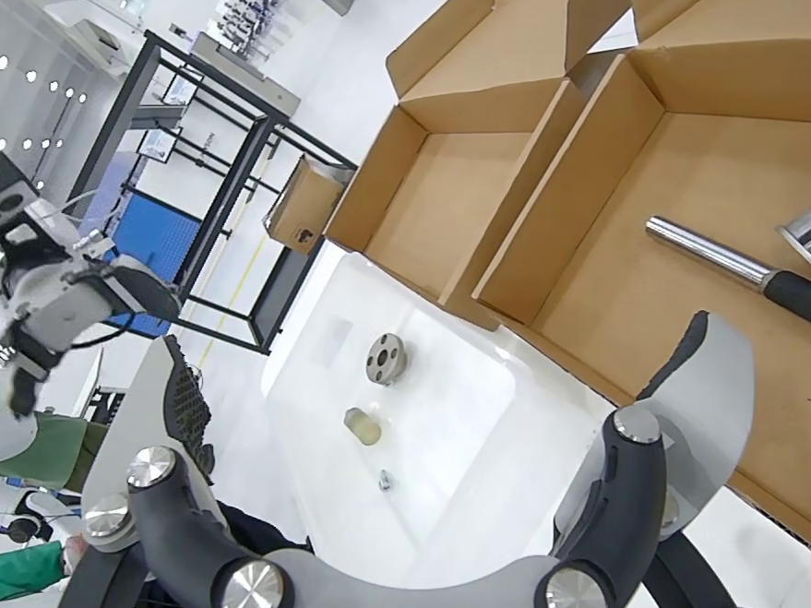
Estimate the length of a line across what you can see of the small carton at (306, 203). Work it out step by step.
Real size ~ 31.3 cm
Edge pixels: (283, 245), (328, 163)
Apparent size = sqrt((328 - 283)**2 + (245 - 163)**2) = 94 px
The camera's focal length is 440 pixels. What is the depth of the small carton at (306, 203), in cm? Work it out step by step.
Distance = focal length * real size / apparent size = 440 * 31.3 / 94 = 146.5 cm
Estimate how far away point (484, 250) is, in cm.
35.4
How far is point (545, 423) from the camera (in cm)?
32.4
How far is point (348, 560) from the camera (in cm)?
42.6
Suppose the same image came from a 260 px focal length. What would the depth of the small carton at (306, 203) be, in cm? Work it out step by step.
Distance = focal length * real size / apparent size = 260 * 31.3 / 94 = 86.6 cm
